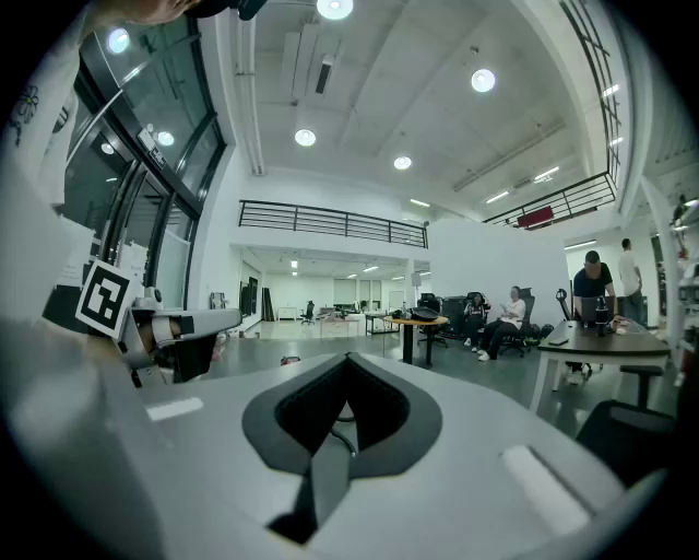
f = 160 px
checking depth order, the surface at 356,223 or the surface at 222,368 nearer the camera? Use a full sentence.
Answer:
Comparing how far the surface at 356,223 and the surface at 222,368 are from the camera, the nearer is the surface at 222,368.
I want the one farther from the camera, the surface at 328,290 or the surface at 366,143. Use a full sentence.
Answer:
Seen from the camera, of the surface at 328,290 and the surface at 366,143 the further one is the surface at 328,290.
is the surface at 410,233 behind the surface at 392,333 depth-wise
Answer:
yes
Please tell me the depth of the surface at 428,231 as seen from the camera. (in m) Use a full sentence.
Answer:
Seen from the camera, the surface at 428,231 lies at a depth of 5.28 meters.
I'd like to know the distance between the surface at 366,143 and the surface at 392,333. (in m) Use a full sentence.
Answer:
The distance from the surface at 366,143 to the surface at 392,333 is 5.79 meters.
